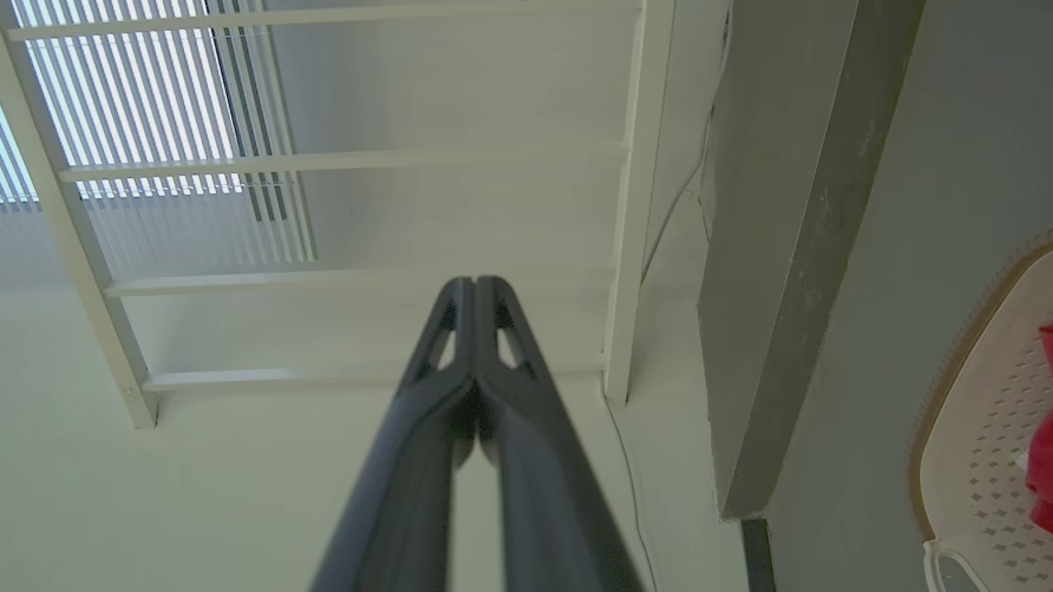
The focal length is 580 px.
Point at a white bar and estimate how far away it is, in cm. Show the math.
Location: (549, 4)
Edge pixels: (7, 31), (637, 3)
Span in the image = √((637 - 7)² + (31 - 3)²) = 631 px
True span ≈ 82.2 cm
Depth = focal length · true span / span in the image = 580 · 82.2 / 631 = 75.6 cm
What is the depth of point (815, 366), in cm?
81.5
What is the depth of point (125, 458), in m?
1.06
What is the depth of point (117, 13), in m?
0.85
